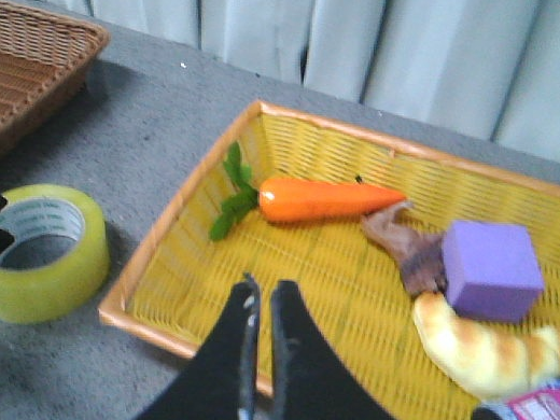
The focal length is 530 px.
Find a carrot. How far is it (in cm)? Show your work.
Location: (287, 198)
Endpoints: (259, 199), (403, 199)
Size in the image = 403 - 259 = 144 px
True size ~ 13.6 cm
Distance from the camera = focal length * true size / size in the image = 530 * 13.6 / 144 = 50.1 cm
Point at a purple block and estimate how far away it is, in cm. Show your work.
Location: (495, 281)
Endpoints: (493, 223), (493, 319)
Size in the image = 319 - 223 = 96 px
True size ~ 7.6 cm
Distance from the camera = focal length * true size / size in the image = 530 * 7.6 / 96 = 42.0 cm
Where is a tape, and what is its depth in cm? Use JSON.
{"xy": [28, 295], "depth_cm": 40.0}
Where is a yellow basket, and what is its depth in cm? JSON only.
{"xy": [167, 297], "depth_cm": 40.5}
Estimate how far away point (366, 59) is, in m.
0.632
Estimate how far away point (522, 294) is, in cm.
40.3
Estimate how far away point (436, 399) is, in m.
0.386
